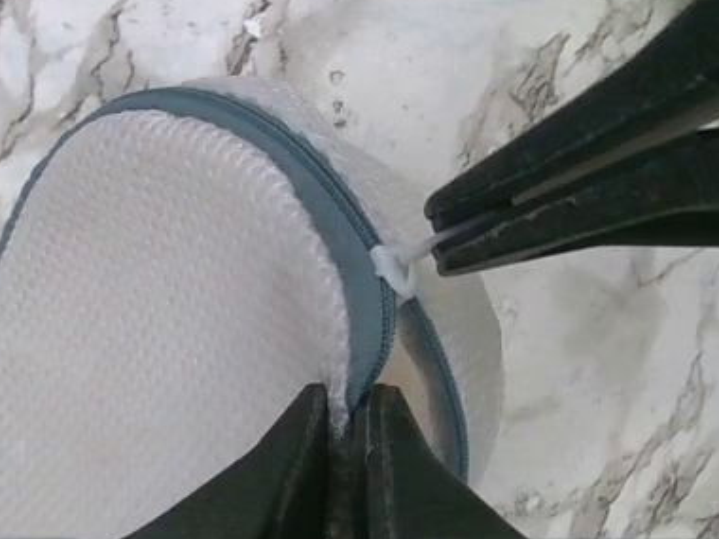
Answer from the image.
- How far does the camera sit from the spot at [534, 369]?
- Around 329 mm.
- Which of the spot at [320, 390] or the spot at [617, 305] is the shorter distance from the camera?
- The spot at [320, 390] is nearer.
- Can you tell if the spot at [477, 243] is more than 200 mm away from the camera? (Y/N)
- N
